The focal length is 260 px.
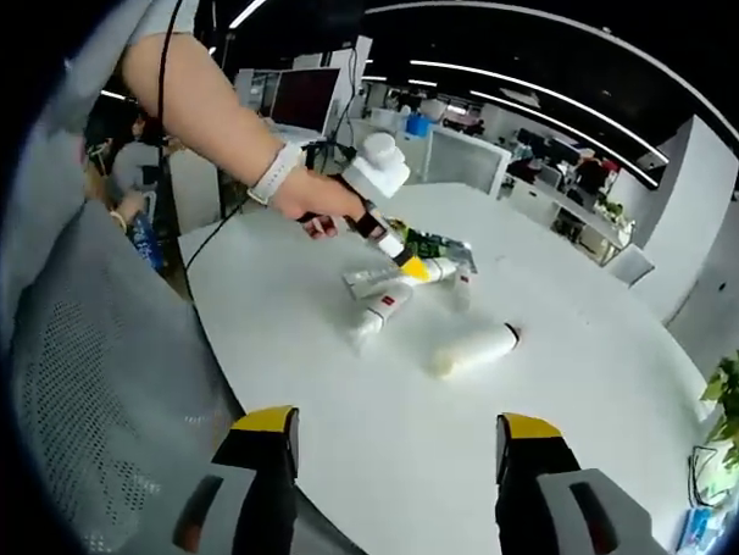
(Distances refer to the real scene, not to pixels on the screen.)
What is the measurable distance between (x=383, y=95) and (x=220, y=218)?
4723mm

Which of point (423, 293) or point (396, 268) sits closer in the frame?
point (423, 293)

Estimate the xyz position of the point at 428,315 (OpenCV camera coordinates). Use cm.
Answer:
(8.6, 5.5, 36.7)

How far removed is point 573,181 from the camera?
300.4 cm

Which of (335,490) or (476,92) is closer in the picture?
(335,490)

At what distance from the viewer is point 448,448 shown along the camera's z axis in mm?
212

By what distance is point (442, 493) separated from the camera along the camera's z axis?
0.563 ft

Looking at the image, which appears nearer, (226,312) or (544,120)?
(226,312)

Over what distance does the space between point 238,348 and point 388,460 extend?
8.18 inches

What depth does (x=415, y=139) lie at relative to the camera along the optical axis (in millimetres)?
2644

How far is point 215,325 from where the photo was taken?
0.289 m

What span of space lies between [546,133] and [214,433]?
6.189 metres

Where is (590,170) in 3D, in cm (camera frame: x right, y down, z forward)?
(340.4, -180.9, 266.9)

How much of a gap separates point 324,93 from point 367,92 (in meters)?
5.261

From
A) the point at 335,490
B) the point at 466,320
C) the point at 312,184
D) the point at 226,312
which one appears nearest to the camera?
the point at 335,490

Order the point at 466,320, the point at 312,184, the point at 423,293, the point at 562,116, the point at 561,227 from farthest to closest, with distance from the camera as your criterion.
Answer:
the point at 562,116 > the point at 561,227 > the point at 423,293 > the point at 466,320 > the point at 312,184

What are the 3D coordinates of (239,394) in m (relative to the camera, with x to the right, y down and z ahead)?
(-0.140, 0.119, 0.226)

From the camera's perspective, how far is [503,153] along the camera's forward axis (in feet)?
3.227

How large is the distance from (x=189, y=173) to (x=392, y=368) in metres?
1.818

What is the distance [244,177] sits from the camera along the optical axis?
0.816 ft

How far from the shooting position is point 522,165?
6.508 feet

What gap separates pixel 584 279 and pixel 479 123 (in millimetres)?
5521

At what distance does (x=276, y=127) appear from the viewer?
0.778 meters
